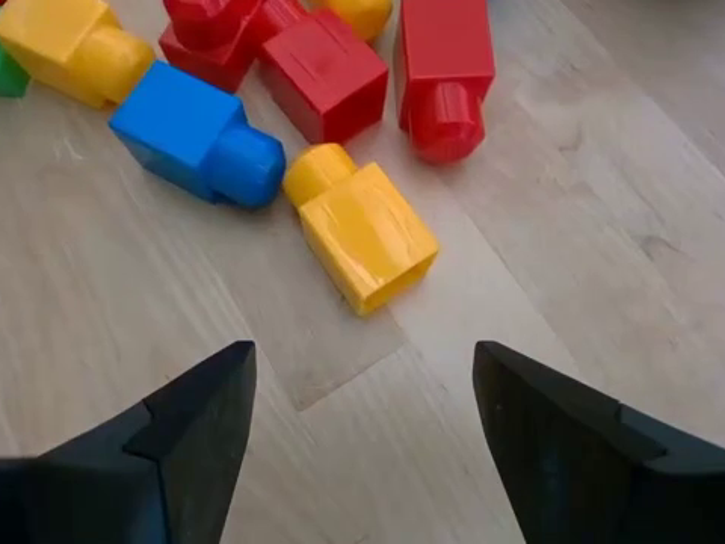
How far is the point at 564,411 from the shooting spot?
2.96 inches

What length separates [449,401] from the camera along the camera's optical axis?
0.575 ft

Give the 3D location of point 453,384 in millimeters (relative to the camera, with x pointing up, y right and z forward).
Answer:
(-40, 32, 177)

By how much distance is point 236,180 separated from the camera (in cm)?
17.2

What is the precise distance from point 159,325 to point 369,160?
10.5 cm

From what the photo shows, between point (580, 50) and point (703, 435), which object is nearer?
point (703, 435)

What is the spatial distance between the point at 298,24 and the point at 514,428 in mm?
157

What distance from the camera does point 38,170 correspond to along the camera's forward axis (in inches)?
7.62

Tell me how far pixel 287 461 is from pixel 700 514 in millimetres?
135

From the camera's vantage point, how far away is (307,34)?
0.178 m

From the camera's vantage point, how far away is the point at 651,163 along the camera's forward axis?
0.204m

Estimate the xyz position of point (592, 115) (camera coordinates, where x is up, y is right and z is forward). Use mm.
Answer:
(64, 94, 210)

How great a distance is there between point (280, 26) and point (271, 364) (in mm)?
127

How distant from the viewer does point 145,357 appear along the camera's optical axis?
6.87 inches

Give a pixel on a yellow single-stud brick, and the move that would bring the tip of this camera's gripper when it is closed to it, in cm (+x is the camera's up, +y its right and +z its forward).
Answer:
(360,234), offset (3.1, -0.2, 4.9)

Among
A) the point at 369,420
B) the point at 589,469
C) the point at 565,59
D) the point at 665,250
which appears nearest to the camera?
the point at 589,469

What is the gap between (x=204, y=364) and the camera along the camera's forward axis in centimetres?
8.8

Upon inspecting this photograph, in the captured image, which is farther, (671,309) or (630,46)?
(630,46)
